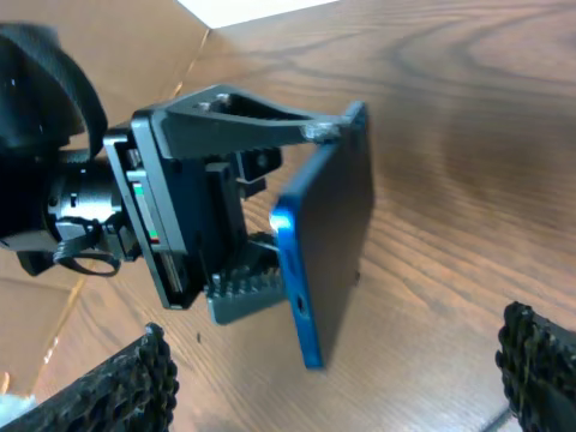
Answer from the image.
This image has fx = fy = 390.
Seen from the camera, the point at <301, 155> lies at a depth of 0.48 m.
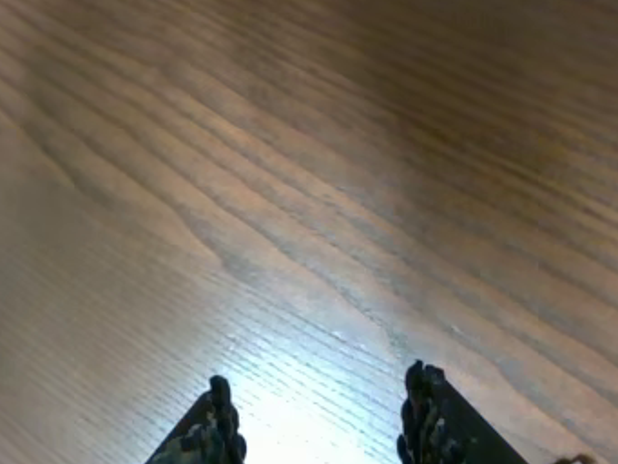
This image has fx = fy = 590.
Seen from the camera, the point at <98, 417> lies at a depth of 0.28 m.
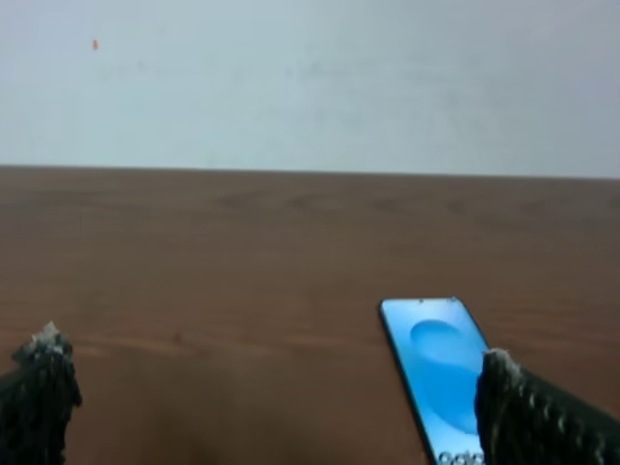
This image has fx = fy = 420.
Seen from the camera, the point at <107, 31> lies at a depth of 0.50 m.
